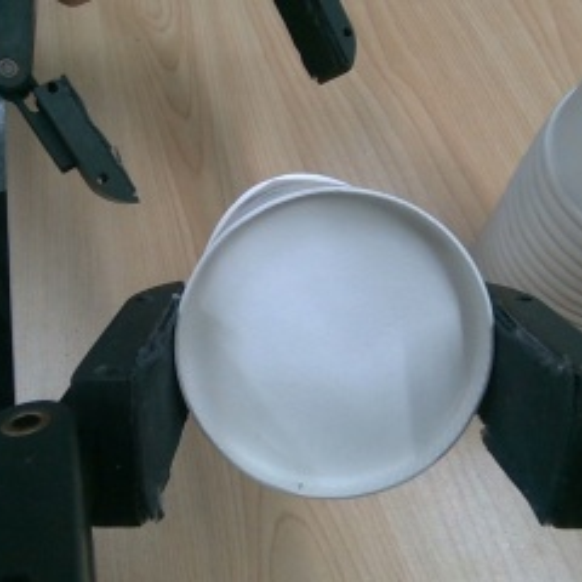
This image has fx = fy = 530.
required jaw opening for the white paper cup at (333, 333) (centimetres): 5.3
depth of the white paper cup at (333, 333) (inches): 3.5
